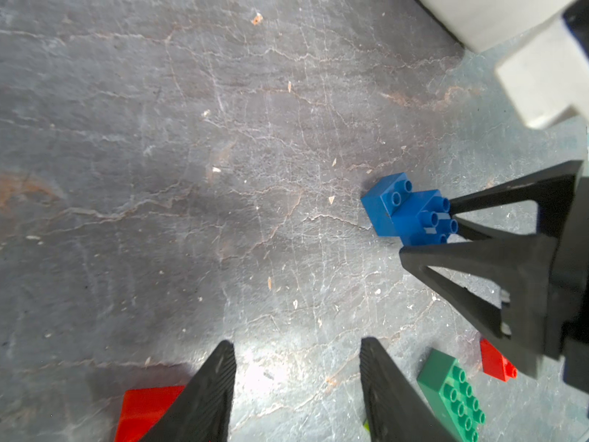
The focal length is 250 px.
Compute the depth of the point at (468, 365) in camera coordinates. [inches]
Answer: About 9.6in.
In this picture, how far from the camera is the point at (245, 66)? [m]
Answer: Around 0.140m.
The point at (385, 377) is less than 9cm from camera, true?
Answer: Yes.
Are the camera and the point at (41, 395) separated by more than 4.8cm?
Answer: Yes.
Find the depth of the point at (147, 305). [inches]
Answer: The point at (147, 305) sits about 4.5in away.
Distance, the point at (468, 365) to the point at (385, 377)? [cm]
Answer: approx 24.2cm
